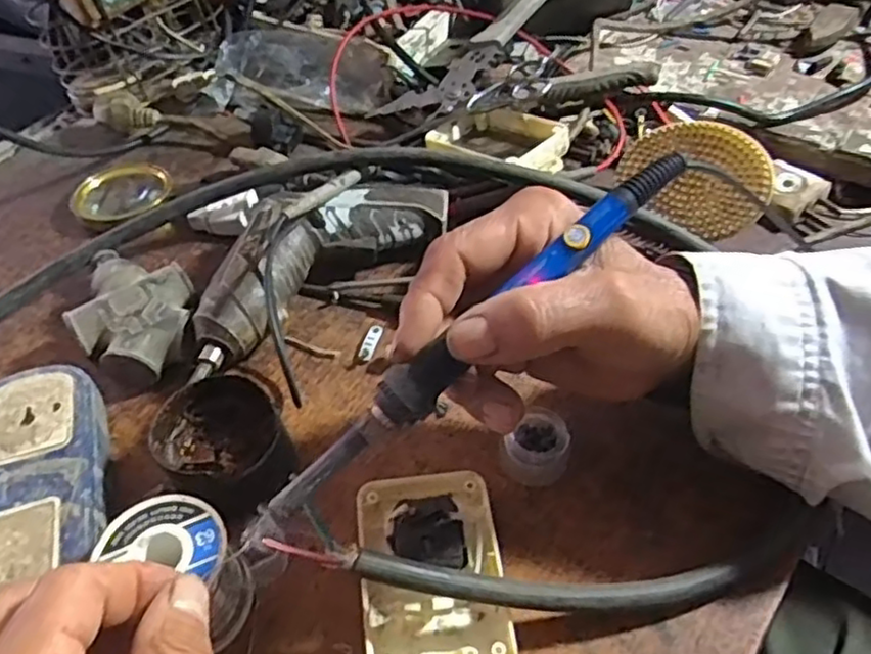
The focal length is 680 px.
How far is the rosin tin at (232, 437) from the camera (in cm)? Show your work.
Endpoints: (182, 387), (267, 501)
True size: about 7.0 cm
Apparent size = sqrt((267 - 182)^2 + (501 - 387)^2) = 142 px
Depth = focal length * true size / apparent size = 680 * 7.0 / 142 = 33.5 cm
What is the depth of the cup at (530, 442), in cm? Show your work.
Endpoints: (534, 407), (535, 487)
True size: about 4.0 cm
Apparent size = sqrt((535 - 534)^2 + (487 - 407)^2) = 80 px
Depth = focal length * true size / apparent size = 680 * 4.0 / 80 = 34.0 cm
